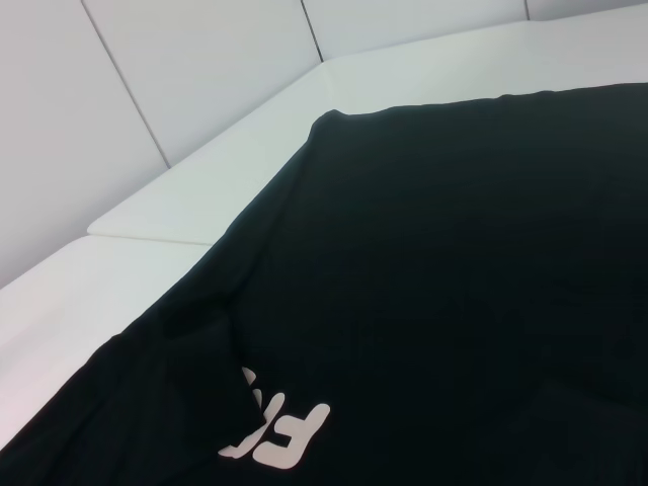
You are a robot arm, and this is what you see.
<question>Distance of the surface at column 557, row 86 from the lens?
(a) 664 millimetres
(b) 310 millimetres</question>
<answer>(a)</answer>
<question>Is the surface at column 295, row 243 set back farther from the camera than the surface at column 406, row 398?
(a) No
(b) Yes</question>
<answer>(b)</answer>
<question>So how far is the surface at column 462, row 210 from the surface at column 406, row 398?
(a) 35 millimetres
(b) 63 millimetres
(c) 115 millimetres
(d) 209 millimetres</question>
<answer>(d)</answer>
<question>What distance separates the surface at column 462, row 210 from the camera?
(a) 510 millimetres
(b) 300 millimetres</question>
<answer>(a)</answer>
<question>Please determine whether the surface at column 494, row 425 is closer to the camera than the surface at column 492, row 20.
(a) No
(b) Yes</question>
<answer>(b)</answer>
